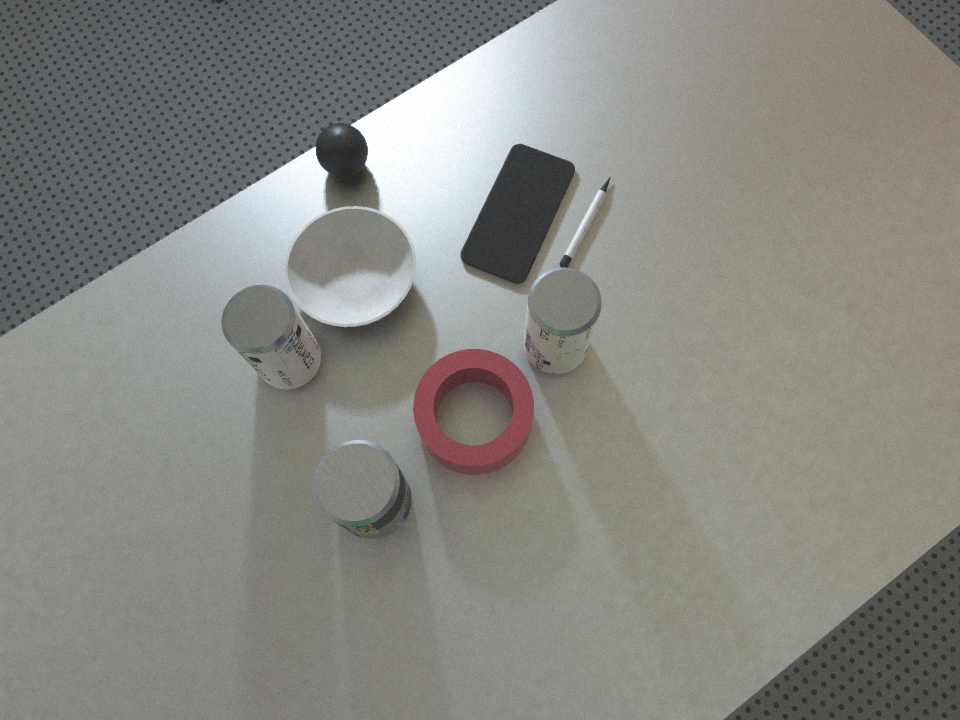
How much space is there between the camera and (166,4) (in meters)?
2.080

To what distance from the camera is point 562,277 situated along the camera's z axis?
723 mm

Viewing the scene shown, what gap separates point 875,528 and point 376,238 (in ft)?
1.883

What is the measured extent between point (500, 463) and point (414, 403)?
0.100m

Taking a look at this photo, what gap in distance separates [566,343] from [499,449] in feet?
0.384

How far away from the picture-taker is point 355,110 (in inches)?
77.53

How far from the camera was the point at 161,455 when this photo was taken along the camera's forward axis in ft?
2.639

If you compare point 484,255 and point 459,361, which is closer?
point 459,361

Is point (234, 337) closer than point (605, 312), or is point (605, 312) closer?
point (234, 337)

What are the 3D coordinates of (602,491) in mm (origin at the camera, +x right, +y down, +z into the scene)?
(119, 128, 785)

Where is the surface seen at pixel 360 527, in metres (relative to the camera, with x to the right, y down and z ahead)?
(-0.101, 0.141, 0.681)

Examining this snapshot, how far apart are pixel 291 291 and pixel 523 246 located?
0.246 meters

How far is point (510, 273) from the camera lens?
0.850 m

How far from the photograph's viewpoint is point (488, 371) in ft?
2.552

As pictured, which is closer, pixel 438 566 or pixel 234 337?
pixel 234 337

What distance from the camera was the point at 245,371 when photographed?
2.723 feet

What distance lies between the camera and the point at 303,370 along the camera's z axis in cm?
79.0
